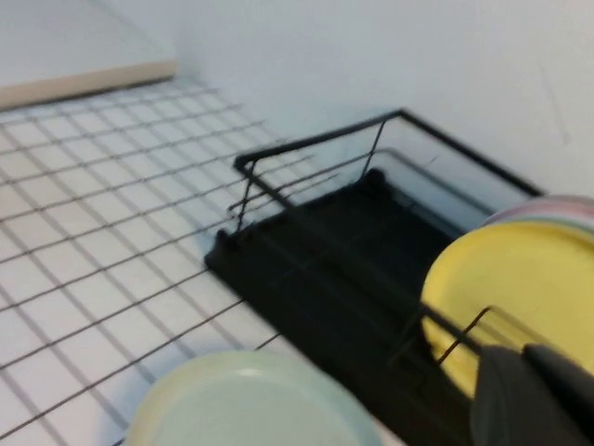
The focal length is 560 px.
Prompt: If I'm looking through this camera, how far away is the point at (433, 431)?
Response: 443 millimeters

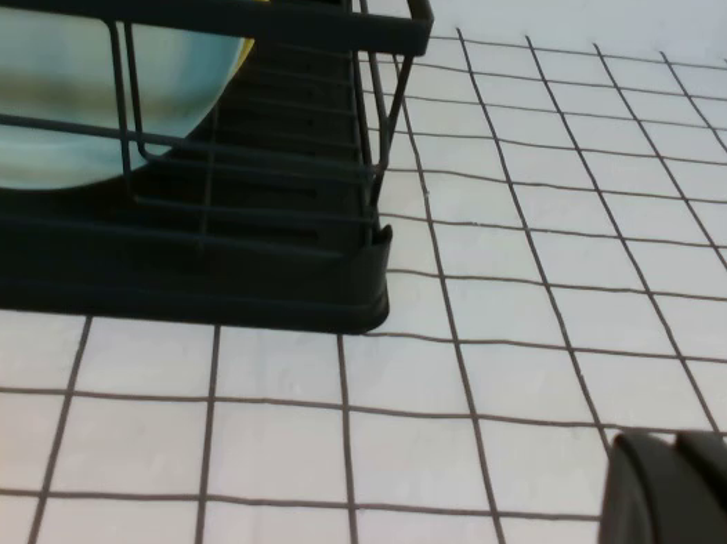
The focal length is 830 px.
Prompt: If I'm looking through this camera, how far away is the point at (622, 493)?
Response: 109 millimeters

